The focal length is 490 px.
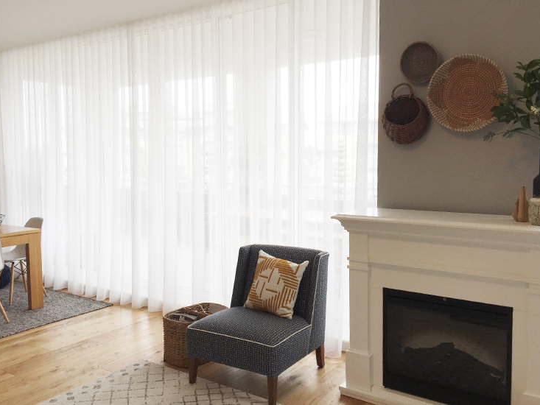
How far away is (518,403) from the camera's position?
2.37 metres

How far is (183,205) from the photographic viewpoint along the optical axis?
432 centimetres

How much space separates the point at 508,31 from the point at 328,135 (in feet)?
4.20

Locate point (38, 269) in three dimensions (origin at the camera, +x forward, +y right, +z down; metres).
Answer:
(4.64, -2.17, 0.63)

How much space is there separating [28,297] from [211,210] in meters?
2.01

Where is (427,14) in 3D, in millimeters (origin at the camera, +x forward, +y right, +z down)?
(2843, 911, -1088)

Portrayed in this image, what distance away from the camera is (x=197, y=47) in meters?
4.16

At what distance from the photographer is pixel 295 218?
3683mm

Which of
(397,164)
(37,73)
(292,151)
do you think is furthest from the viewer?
(37,73)

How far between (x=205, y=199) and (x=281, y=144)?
913mm

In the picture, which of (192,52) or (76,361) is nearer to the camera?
(76,361)

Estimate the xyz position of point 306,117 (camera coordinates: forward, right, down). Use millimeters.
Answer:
(3575, 262, -618)

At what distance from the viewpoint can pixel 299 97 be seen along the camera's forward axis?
11.7 feet

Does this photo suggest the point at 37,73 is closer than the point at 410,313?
No

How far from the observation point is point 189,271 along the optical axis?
14.5 feet

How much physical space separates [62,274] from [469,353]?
435cm

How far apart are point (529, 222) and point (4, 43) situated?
5.34 meters

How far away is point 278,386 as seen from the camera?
3029 millimetres

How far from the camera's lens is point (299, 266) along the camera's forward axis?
305cm

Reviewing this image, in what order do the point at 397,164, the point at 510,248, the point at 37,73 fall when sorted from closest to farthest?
the point at 510,248, the point at 397,164, the point at 37,73

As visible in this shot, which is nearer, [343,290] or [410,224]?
[410,224]

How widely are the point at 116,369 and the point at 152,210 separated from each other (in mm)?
1589

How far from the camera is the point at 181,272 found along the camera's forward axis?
443 cm
